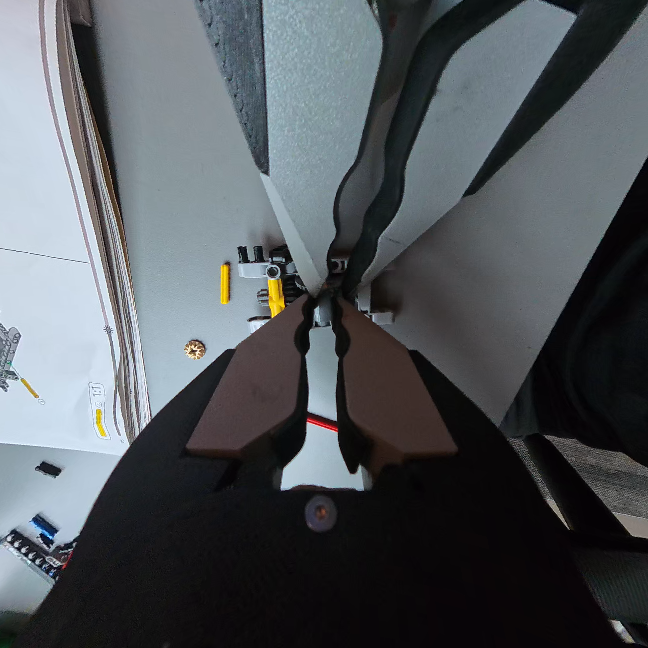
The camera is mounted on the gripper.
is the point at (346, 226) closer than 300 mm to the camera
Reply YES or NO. YES
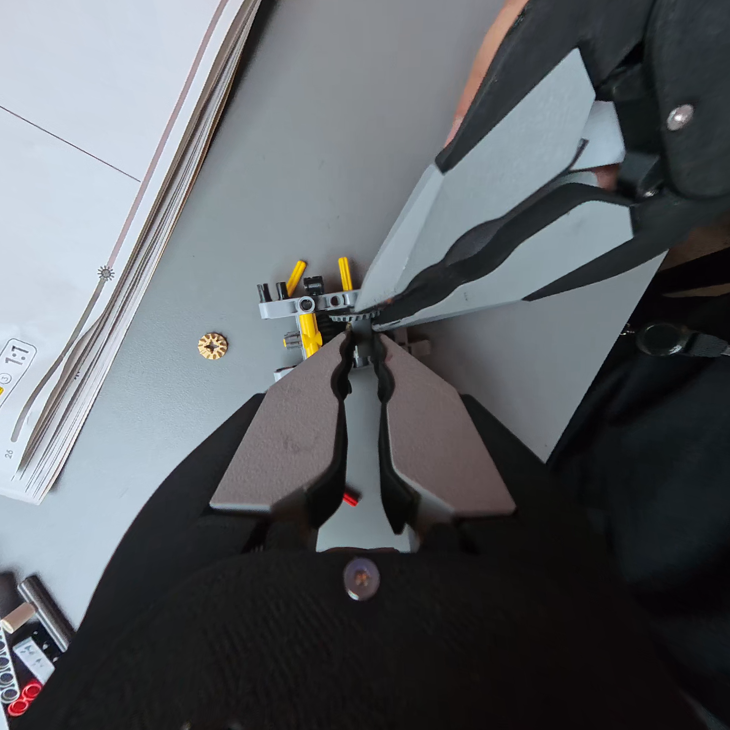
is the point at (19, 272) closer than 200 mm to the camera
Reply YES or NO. YES
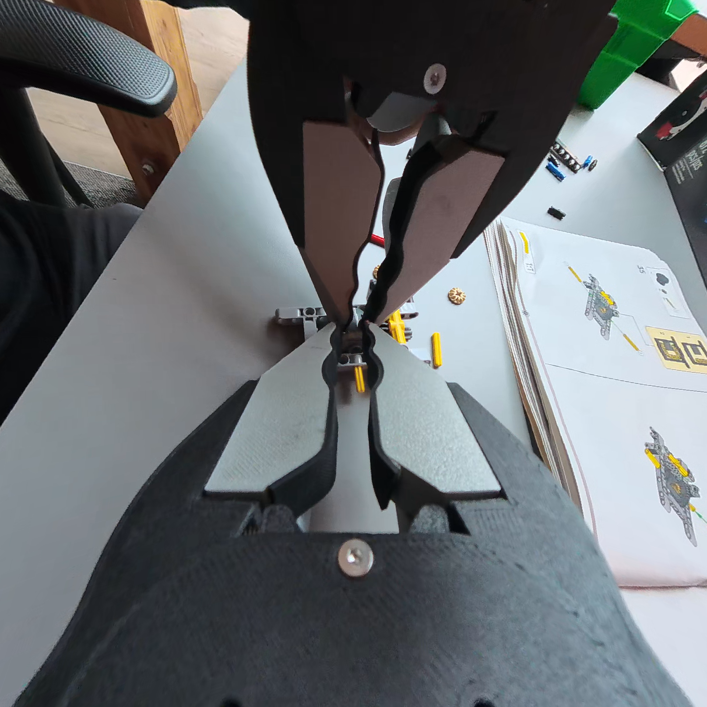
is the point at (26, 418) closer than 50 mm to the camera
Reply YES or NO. NO
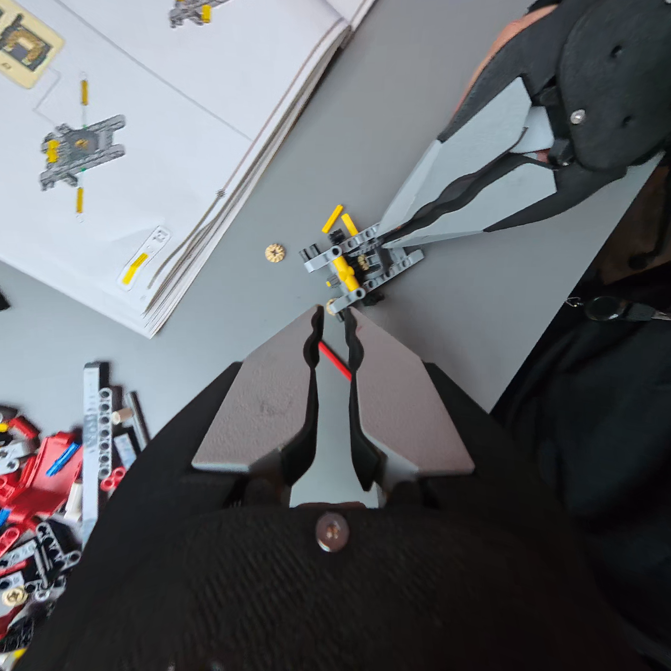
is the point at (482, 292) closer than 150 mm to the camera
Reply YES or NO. NO
